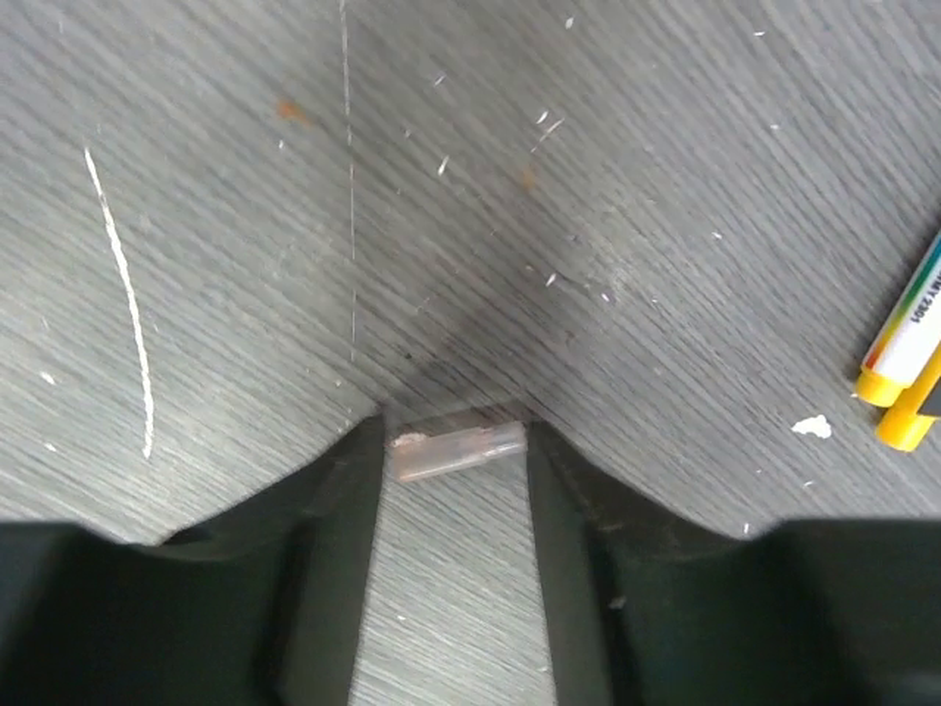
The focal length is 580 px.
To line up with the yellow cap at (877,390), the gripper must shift right.
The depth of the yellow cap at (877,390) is 135 millimeters.
